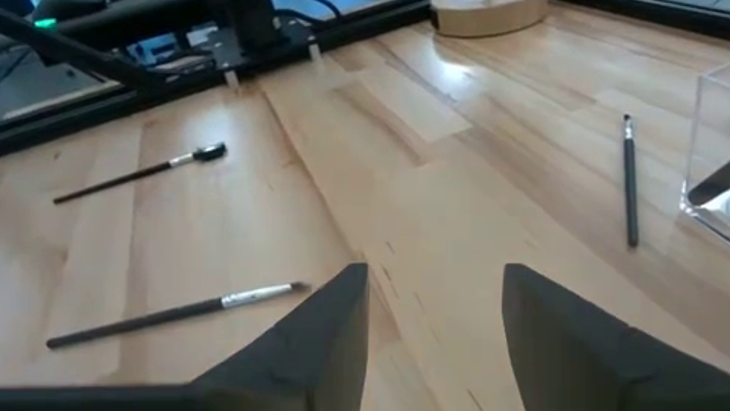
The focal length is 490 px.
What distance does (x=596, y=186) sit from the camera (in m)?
0.299

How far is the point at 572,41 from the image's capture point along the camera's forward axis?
0.493m

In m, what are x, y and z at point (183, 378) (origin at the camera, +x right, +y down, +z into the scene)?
(-0.090, 0.086, 0.251)

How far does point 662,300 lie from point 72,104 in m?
0.655

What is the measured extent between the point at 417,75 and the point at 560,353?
0.462 metres

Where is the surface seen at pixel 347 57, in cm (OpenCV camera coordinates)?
(-2.0, -18.1, 60.1)

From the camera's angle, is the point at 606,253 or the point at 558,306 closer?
the point at 558,306

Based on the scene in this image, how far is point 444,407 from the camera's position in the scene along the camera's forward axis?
206 mm

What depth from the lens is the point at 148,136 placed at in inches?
20.83

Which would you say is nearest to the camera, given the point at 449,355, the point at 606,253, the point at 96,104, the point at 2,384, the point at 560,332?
the point at 560,332

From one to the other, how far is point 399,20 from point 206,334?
0.512m

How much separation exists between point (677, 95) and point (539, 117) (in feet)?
0.349

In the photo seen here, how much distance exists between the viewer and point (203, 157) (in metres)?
0.452

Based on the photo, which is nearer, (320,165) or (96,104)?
(320,165)

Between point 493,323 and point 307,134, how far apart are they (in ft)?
0.887

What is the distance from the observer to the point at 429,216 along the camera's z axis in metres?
0.311

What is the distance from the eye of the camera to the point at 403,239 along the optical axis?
299mm

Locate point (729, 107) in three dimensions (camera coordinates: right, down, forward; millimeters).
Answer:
(165, -45, 212)

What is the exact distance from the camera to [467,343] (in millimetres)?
228

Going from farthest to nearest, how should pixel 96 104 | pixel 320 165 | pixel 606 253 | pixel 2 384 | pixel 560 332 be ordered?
1. pixel 96 104
2. pixel 320 165
3. pixel 2 384
4. pixel 606 253
5. pixel 560 332

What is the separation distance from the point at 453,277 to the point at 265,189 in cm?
18.1

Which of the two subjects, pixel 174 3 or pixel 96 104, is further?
pixel 174 3

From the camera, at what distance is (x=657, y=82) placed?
1.271ft
